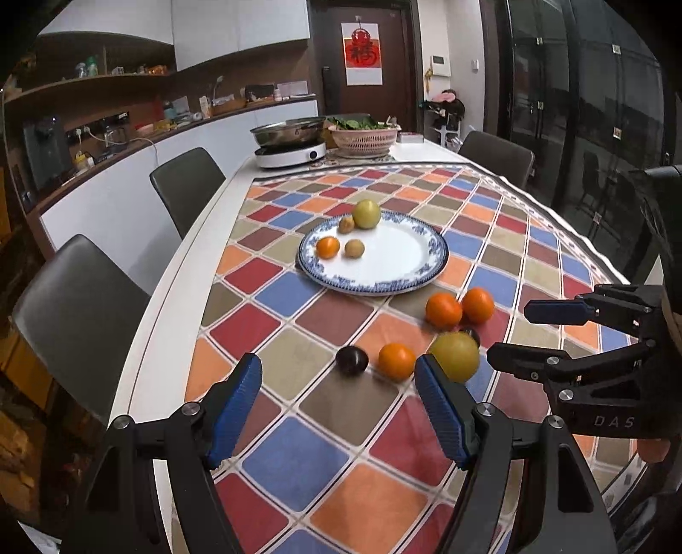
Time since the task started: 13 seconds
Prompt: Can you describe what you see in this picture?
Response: Black gripper jaws with blue pads reach over a long table covered in a colourful checked pattern, with fruit, a plate, a pan and a basket on it, in a room with chairs and cabinets.

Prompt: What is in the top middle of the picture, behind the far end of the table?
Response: It is a dark door with a red and white paper hanging on it.

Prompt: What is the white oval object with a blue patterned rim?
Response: A plate

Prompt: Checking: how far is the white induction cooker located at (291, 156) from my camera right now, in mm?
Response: 728 millimetres

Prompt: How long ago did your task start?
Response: 13 seconds ago

